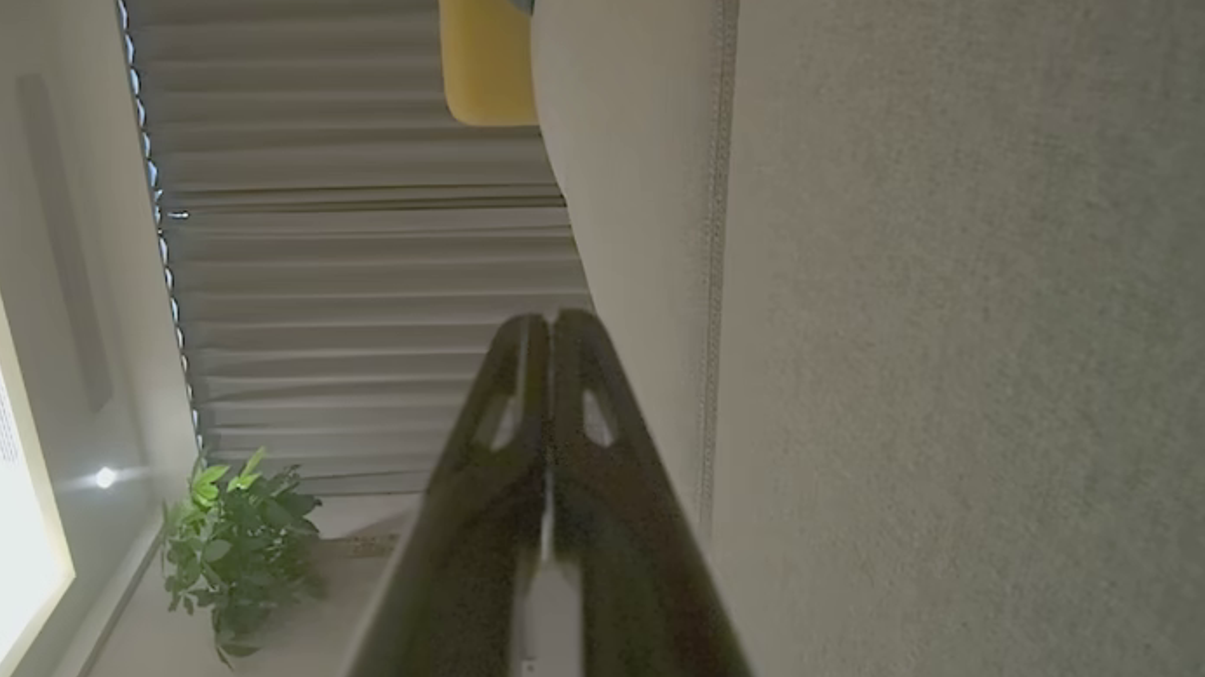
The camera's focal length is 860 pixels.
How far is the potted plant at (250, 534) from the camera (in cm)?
343.0
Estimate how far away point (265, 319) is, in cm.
415.8
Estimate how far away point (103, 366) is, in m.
4.066
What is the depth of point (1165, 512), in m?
0.149
